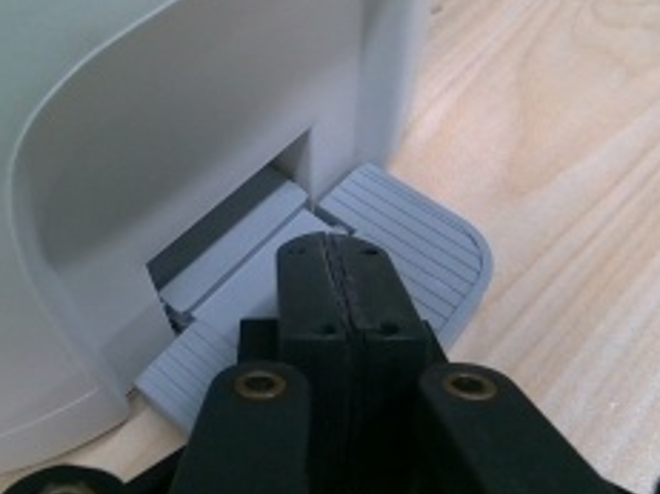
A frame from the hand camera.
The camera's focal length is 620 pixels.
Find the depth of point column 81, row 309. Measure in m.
roughly 0.090 meters
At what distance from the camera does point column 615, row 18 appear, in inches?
roughly 7.4 inches
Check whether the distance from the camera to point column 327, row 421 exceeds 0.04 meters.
yes
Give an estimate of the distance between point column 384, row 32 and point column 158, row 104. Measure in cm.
roughly 5.1 centimeters
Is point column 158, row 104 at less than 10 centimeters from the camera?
yes
